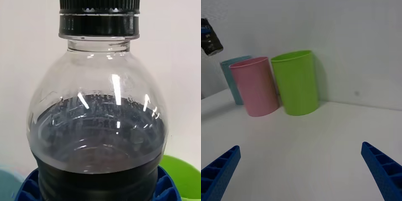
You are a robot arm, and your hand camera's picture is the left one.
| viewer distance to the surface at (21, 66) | 292 mm |
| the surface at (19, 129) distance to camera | 320 mm |
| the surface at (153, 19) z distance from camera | 364 mm |
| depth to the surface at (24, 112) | 313 mm |
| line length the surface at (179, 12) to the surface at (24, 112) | 347 mm |
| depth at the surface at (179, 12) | 382 mm |
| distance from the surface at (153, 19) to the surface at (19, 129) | 313 mm |
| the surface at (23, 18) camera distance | 275 mm |
